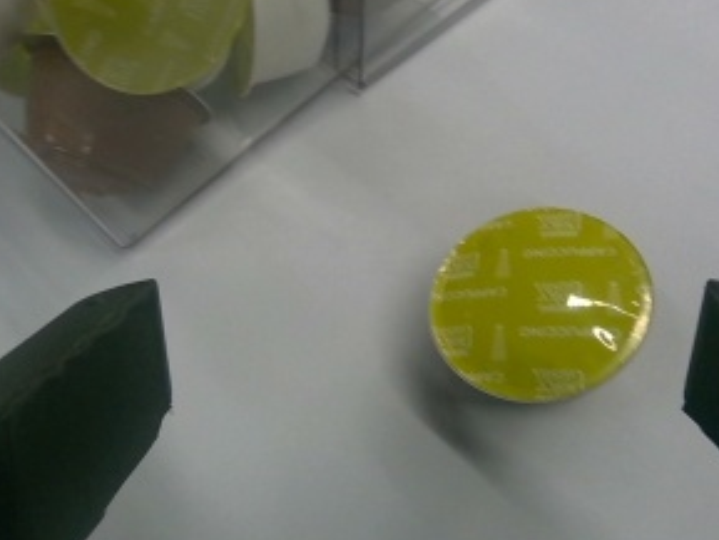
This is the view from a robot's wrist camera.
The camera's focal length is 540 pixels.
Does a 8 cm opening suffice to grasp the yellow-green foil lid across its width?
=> Yes
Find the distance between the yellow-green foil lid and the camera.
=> About 12.9 cm
